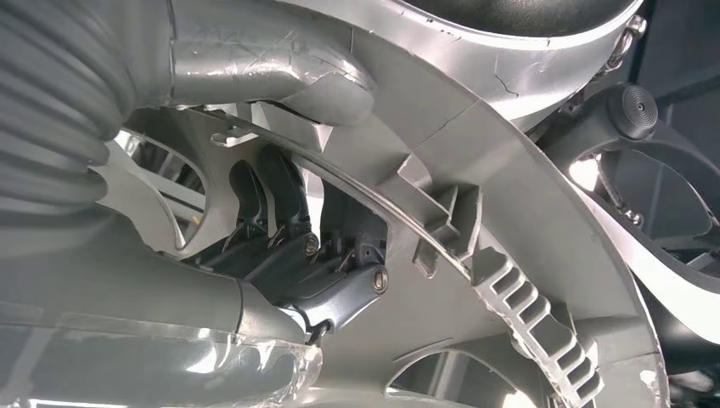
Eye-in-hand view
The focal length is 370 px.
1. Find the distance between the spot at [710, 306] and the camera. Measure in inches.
About 7.2 inches
